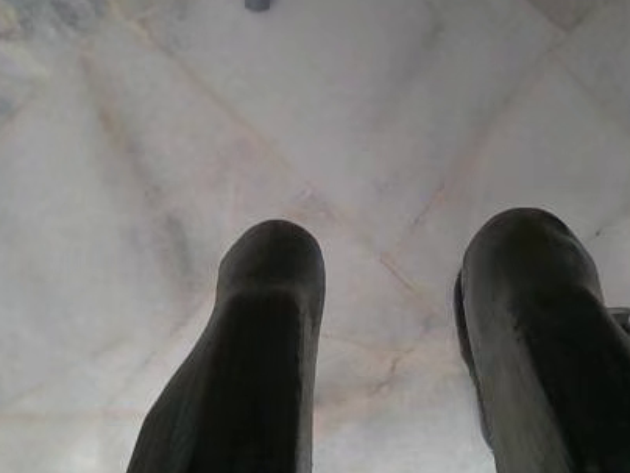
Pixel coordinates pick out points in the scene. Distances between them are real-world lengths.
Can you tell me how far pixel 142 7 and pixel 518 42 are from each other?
1.250 feet

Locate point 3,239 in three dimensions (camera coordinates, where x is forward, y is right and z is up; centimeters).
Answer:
(71.2, -33.1, -0.3)

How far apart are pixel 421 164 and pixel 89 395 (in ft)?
1.37

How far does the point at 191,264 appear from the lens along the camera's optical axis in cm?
66.9

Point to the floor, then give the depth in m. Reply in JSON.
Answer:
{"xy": [47, 164], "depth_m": 0.700}

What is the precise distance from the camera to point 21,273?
70.9 cm

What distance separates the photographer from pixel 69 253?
0.70 metres

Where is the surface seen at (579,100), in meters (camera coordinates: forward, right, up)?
(0.593, 0.247, 0.127)

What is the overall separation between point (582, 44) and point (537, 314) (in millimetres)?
598

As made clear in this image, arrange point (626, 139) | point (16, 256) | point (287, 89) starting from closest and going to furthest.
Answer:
point (626, 139)
point (287, 89)
point (16, 256)

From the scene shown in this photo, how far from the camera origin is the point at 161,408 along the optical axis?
0.231 ft

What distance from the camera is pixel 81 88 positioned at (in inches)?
27.22

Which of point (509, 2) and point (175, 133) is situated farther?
point (175, 133)

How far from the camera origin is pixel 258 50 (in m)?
0.65

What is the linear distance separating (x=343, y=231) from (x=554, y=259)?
55.4cm

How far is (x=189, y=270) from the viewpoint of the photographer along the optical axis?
0.67 meters

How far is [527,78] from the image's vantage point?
0.60 meters

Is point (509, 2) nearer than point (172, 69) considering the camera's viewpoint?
Yes
